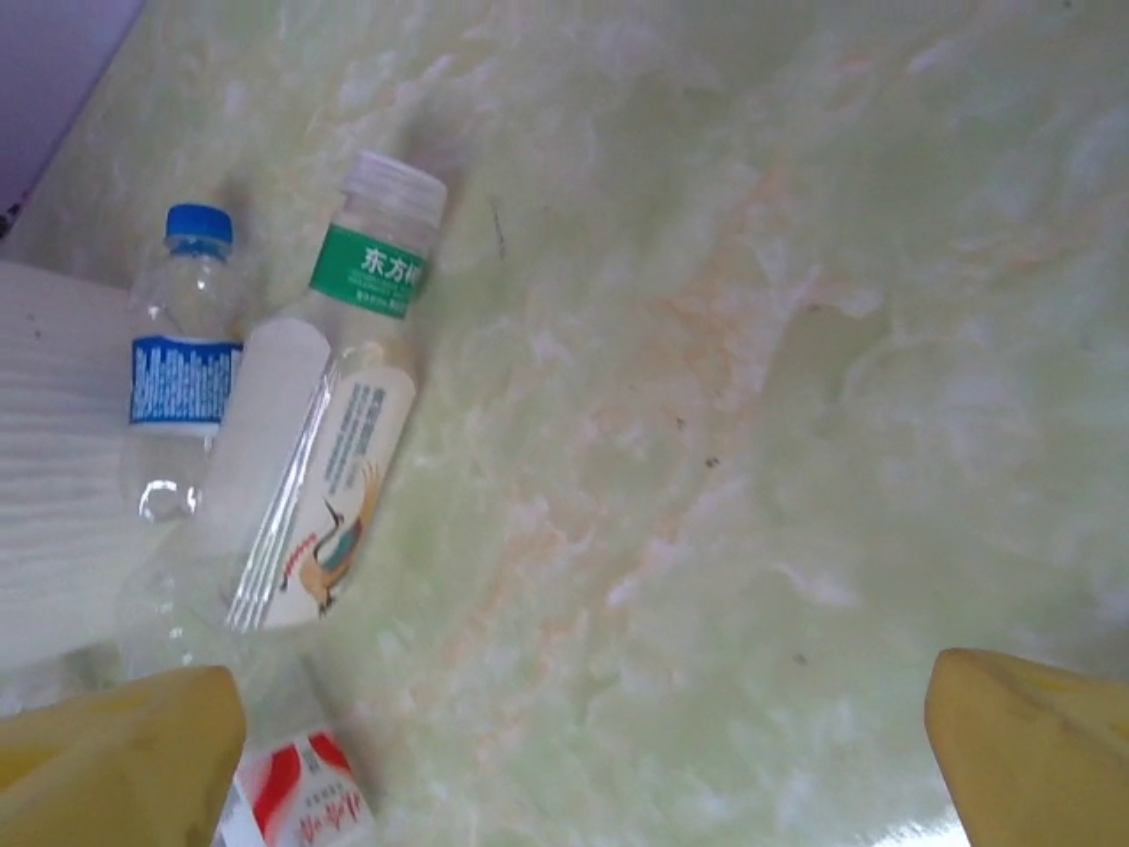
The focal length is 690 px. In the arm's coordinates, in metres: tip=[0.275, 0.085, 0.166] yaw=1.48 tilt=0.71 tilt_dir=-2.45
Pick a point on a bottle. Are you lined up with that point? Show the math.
Bottle: at (186, 300)
Spot straight below the gripper: (826, 551)
Offset right in the picture ≈ -0.281 m
Offset up in the picture ≈ 0.114 m
Picture right, in the arm's axes = (cos(yaw), sin(yaw)) = (cos(1.48), sin(1.48)) = (0.091, 0.996)
Picture up, in the arm's axes = (-sin(yaw), cos(yaw)) = (-0.996, 0.091)
Move = offset right · picture right + offset up · picture up = -0.281 · (0.091, 0.996) + 0.114 · (-0.996, 0.091) = (-0.139, -0.270) m
Target = tip + move = (0.275, 0.085) + (-0.139, -0.270) = (0.136, -0.185) m
Length of the move = √((-0.139)² + (-0.270)²) = 0.304 m
Lined up (within 0.02 m)? 0.304 ≥ 0.02, so no
